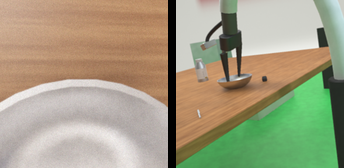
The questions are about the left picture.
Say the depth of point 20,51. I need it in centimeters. 15.0 cm
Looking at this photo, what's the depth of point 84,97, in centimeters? 13.5 cm
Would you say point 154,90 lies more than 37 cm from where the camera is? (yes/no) No
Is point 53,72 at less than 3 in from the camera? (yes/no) No
